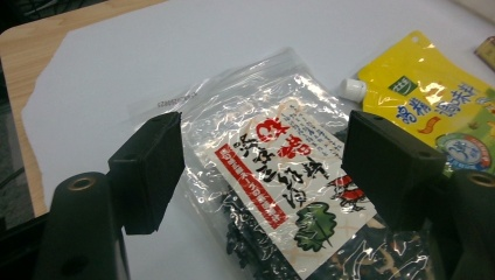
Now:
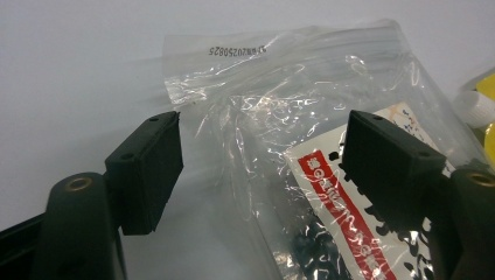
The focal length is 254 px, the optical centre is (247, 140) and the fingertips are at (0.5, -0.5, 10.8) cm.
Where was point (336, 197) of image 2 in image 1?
[237, 167]
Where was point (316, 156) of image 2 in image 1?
[225, 147]
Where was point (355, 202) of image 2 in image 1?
[249, 167]
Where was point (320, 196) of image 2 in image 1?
[228, 169]
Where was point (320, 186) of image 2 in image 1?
[228, 163]
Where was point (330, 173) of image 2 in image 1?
[234, 154]
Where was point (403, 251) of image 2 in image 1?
[282, 189]
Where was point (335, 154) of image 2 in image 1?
[237, 143]
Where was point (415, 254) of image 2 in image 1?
[290, 189]
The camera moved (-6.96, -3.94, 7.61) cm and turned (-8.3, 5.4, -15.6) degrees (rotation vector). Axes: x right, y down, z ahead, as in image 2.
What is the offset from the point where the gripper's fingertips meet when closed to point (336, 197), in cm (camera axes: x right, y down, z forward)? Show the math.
In image 1: (237, 167)
Lens distortion: small
Corrected for the turn = (237, 167) rotated by (8.3, -5.4, 15.6) degrees = (211, 124)
Parallax in x = 211 - 336 = -125 px
Pixels from centre = 211 - 247 = -36 px
Depth = (focal length * move right - pixels from centre * move ahead) / parallax = (254 * (-6.96) - (-36) * 7.61) / (-125) = (-1767.84 - (-273.96)) / (-125) = -1493.88 / (-125) = 12.0 cm
Right of the camera = (x - centre x) * depth / focal length = (336 - 247) * 12.0 / 254 = 4.2 cm
Down from the camera = (y - centre y) * depth / focal length = (197 - 140) * 12.0 / 254 = 2.7 cm
Offset = (right, down, depth) - fingertips = (4.2, 2.7, 12.0) - (0.5, -0.5, 10.8) = (3.7, 3.2, 1.2) cm
Would the fingertips close on that exact spot? no
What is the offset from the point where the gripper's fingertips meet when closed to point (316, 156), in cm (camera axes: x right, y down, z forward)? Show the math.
In image 1: (225, 147)
Lens distortion: small
Corrected for the turn = (225, 147) rotated by (8.3, -5.4, 15.6) degrees = (205, 101)
Parallax in x = 205 - 316 = -111 px
Pixels from centre = 205 - 247 = -42 px
Depth = (focal length * move right - pixels from centre * move ahead) / parallax = (254 * (-6.96) - (-42) * 7.61) / (-111) = (-1767.84 - (-319.62)) / (-111) = -1448.22 / (-111) = 13.0 cm
Right of the camera = (x - centre x) * depth / focal length = (316 - 247) * 13.0 / 254 = 3.5 cm
Down from the camera = (y - centre y) * depth / focal length = (156 - 140) * 13.0 / 254 = 0.8 cm
Offset = (right, down, depth) - fingertips = (3.5, 0.8, 13.0) - (0.5, -0.5, 10.8) = (3.0, 1.3, 2.2) cm
Would the fingertips close on that exact spot? no
